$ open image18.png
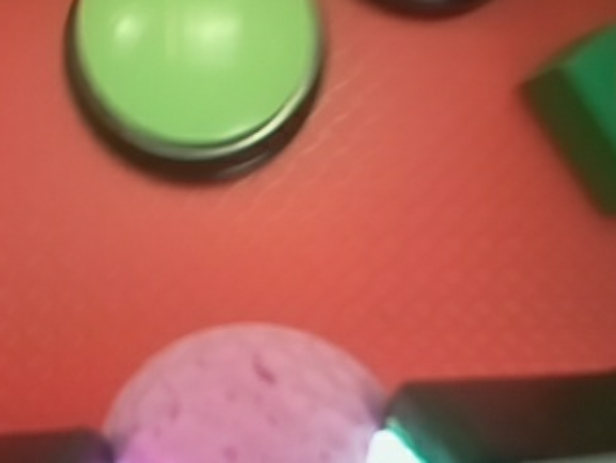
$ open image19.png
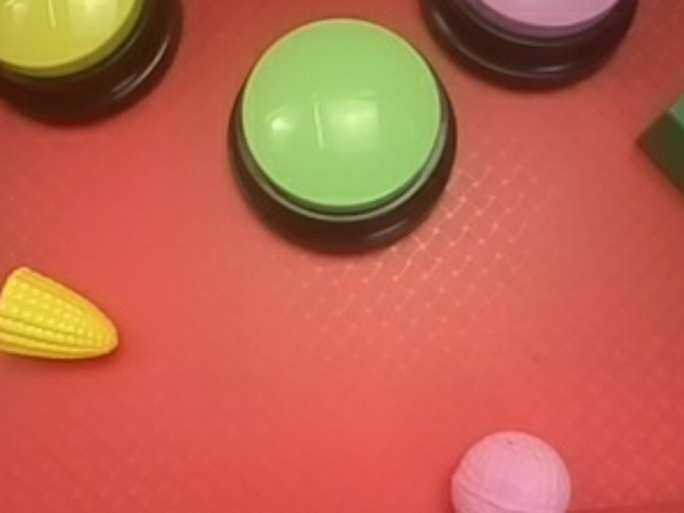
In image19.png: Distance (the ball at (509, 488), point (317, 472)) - 8 cm
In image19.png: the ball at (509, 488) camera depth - 27 cm
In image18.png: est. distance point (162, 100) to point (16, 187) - 6 cm
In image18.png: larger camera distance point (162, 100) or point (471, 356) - point (471, 356)
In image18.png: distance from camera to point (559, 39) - 26 cm
